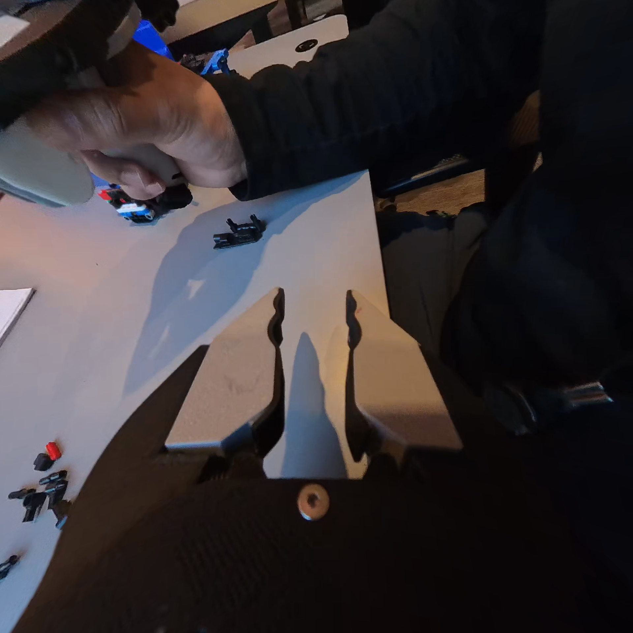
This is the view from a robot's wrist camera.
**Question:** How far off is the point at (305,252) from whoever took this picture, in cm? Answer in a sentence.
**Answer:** Measured from the camera, the point at (305,252) is 22 cm away.

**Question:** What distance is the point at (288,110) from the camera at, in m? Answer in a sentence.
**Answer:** The z-distance from the camera to the point at (288,110) is 0.20 m.

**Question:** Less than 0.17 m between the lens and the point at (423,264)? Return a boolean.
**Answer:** False

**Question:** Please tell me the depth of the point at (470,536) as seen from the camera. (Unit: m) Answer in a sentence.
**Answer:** The distance from the camera to the point at (470,536) is 0.05 m.

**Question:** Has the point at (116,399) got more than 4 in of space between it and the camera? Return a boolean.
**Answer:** True

